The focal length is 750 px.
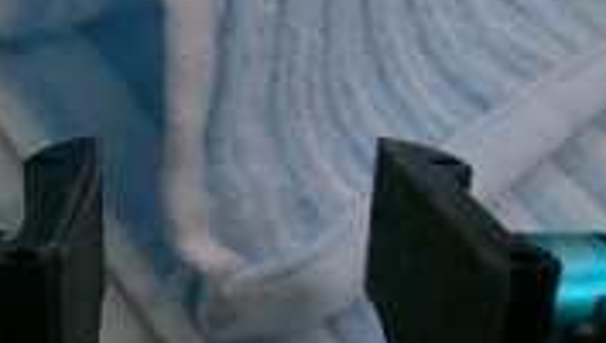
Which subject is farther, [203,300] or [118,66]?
[118,66]

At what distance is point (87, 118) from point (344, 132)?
0.047m

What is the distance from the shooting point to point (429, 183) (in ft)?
0.294

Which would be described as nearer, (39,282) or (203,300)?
(39,282)

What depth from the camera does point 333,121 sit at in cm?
13.5

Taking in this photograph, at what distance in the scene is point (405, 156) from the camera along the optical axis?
96 millimetres

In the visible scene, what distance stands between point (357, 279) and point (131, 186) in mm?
40

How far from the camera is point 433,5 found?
0.171 metres

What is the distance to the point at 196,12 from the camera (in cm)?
11.6

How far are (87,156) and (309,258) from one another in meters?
0.037

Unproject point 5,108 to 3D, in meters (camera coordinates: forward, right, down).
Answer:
(0.127, -0.053, -0.011)

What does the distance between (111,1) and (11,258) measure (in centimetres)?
8.2

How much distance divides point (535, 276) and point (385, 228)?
2.6 centimetres

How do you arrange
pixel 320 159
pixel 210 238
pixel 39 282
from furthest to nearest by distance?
1. pixel 320 159
2. pixel 210 238
3. pixel 39 282

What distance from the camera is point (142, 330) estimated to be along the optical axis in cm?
11.6

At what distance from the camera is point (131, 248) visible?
0.121 meters

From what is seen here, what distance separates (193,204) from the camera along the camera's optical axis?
0.338 ft

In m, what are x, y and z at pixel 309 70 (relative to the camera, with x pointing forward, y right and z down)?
(0.131, 0.001, -0.018)

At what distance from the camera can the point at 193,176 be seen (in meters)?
0.103

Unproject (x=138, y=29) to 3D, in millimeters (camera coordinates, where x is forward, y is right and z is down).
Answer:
(142, -32, -28)

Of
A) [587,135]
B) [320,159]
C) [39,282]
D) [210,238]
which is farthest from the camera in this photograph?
[587,135]

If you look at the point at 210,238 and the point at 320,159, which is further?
the point at 320,159
